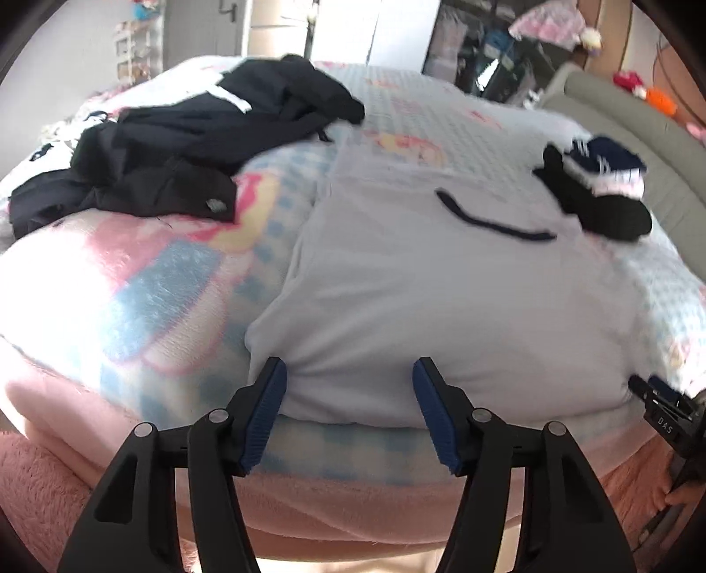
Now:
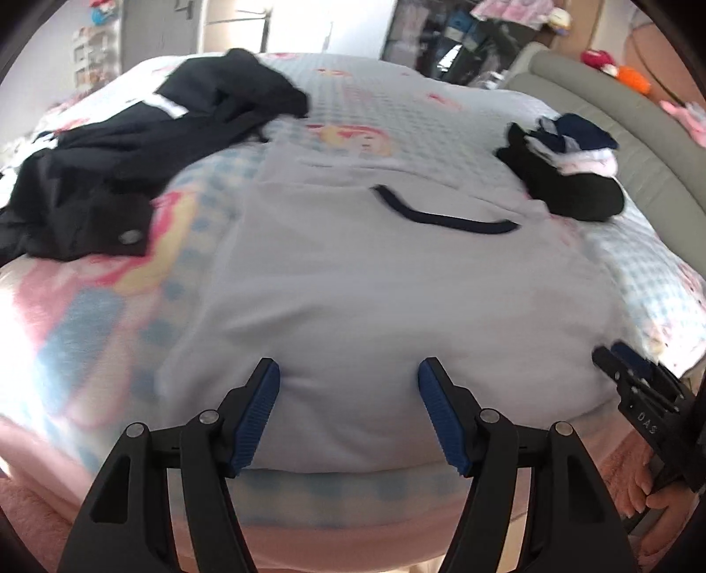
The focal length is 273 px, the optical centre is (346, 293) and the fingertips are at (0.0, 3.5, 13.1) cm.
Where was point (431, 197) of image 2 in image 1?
[483, 204]
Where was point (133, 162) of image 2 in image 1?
[206, 144]
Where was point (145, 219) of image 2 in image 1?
[229, 192]
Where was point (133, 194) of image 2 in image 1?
[212, 170]
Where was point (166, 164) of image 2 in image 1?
[238, 149]
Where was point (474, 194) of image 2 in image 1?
[518, 206]
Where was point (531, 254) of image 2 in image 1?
[566, 263]
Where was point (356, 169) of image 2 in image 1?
[419, 173]
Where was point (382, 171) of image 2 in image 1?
[441, 178]
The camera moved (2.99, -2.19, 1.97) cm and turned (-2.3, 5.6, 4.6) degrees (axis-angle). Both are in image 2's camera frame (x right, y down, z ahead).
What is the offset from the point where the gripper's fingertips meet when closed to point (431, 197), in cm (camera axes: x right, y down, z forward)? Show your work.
Match in image 1: (483, 204)
Lens distortion: too large to triangulate
Estimated depth: about 23.9 cm
Right of the camera: about 8.2 cm
Down from the camera: about -9.2 cm
From the fingertips = (right, down, depth) - fingertips = (8.2, -9.2, 23.9) - (0.0, 3.5, 13.1) = (8.2, -12.7, 10.8) cm
Between the fingers? no
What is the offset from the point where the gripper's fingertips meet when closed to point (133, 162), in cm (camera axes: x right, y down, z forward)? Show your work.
Match in image 1: (206, 144)
Lens distortion: too large to triangulate
Estimated depth: about 17.8 cm
Right of the camera: about -20.4 cm
Down from the camera: about -12.5 cm
From the fingertips = (right, down, depth) - fingertips = (-20.4, -12.5, 17.8) - (0.0, 3.5, 13.1) = (-20.4, -16.0, 4.7) cm
Between the fingers? no
